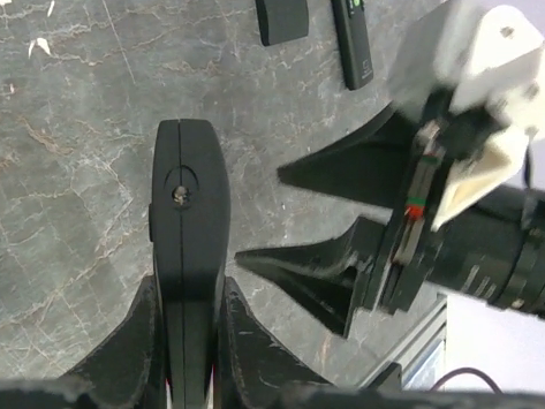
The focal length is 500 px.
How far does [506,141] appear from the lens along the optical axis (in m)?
0.18

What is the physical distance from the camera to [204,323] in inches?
3.87

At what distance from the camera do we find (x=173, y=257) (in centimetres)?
9.2

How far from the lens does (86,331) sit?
0.24m

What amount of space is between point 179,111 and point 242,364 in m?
0.23

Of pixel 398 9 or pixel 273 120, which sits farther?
pixel 398 9

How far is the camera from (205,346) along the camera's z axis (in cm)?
9.5

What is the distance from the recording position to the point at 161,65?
27.6cm

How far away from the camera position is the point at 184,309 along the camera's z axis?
94mm

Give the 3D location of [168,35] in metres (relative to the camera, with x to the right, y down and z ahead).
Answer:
(-0.059, -0.096, 0.279)

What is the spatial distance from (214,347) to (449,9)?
5.53 inches

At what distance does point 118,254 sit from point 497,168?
179mm

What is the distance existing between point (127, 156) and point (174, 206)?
181 mm

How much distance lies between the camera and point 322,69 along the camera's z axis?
42.8 cm

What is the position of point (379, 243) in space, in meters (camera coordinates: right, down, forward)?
(0.043, 0.016, 0.211)

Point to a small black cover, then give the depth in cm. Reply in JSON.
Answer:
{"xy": [280, 13], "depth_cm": 36.8}

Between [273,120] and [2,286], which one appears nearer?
[2,286]

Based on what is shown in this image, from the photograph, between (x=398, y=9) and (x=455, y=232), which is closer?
(x=455, y=232)

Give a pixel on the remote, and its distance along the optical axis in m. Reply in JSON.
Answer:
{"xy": [188, 190], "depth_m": 0.091}
